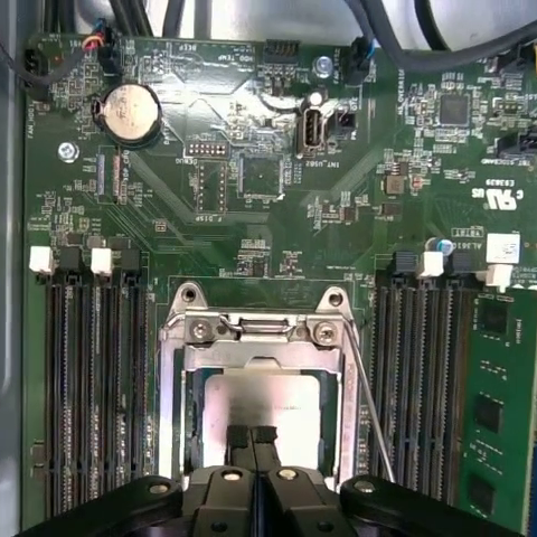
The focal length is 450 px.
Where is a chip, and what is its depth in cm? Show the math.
Location: (454, 112)
Edge pixels: (454, 94), (454, 125)
Apparent span = 125 − 94 = 31 px
Actual span ≈ 1.2 cm
Distance = focal length × actual span / apparent span = 450 × 1.2 / 31 = 17.4 cm
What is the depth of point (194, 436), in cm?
16.6
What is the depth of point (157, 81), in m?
0.165
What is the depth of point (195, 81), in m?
0.166
